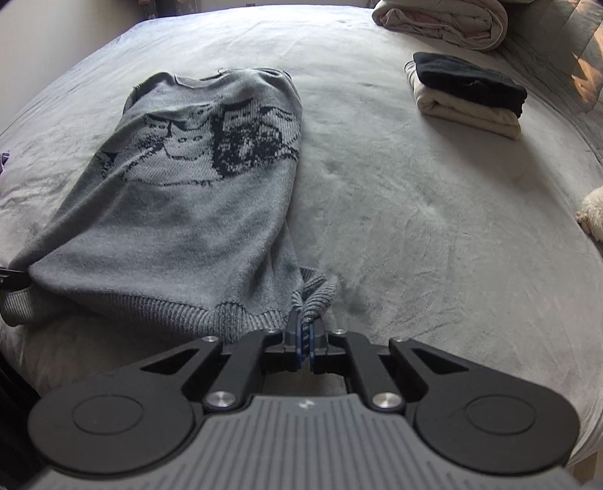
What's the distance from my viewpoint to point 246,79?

That's 0.342 metres.

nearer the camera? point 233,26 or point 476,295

point 476,295

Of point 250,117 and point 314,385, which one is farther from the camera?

Point 250,117, I'd say.

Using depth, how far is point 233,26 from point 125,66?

I'd say 0.402 metres.

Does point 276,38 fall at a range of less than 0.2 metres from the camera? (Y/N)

N

